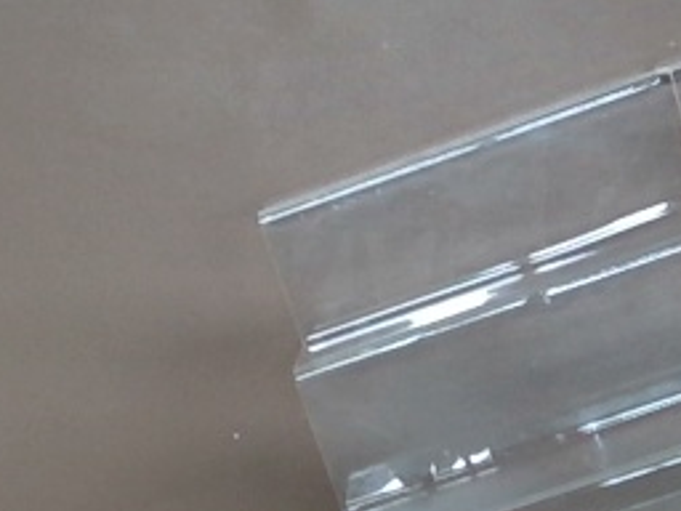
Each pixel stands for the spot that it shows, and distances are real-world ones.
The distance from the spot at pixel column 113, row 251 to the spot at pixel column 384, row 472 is 194 mm.
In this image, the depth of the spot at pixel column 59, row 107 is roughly 583 mm.
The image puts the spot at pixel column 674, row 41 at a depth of 547 mm.
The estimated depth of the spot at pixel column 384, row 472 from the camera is 582 mm.
